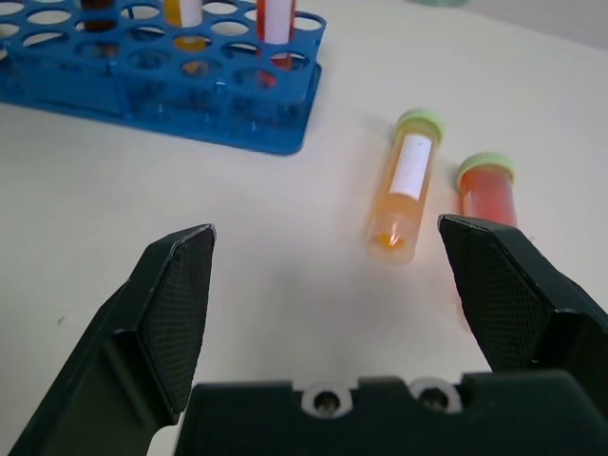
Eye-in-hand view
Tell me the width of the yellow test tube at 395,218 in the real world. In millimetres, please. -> ~28 millimetres
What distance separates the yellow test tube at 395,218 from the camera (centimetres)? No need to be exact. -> ~21 centimetres
